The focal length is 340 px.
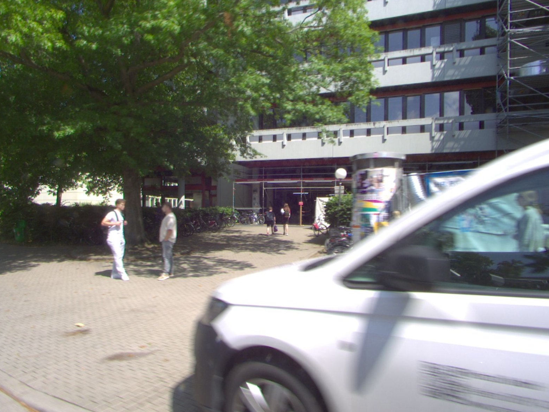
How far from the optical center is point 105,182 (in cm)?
4559

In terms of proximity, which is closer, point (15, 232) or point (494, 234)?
point (494, 234)

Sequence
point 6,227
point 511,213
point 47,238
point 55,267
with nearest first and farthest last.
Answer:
1. point 511,213
2. point 55,267
3. point 47,238
4. point 6,227

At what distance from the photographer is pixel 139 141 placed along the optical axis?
494 inches

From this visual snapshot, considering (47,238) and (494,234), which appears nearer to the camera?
(494,234)

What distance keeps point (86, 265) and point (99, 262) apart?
16.8 inches

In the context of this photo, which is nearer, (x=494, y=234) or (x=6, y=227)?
(x=494, y=234)

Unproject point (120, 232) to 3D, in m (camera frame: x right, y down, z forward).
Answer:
(-3.52, 0.59, 7.82)

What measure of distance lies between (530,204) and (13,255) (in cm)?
1367

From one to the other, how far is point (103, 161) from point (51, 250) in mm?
3915

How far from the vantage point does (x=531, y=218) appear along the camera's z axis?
1366 mm

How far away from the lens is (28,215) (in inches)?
638

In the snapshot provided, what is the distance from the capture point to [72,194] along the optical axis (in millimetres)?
56201

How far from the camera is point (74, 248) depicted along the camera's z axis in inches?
512

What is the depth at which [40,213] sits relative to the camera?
16.0 meters

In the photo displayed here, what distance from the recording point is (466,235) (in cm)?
146

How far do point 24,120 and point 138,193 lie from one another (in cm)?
378

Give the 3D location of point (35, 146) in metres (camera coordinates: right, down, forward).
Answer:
(-7.65, -1.82, 10.93)

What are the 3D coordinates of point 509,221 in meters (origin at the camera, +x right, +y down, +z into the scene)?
(0.91, 0.06, 1.34)

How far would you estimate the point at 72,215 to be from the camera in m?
16.5

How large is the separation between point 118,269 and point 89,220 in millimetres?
9288

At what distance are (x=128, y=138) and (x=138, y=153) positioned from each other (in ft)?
2.78

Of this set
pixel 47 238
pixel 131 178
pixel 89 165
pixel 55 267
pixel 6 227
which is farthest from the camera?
pixel 6 227
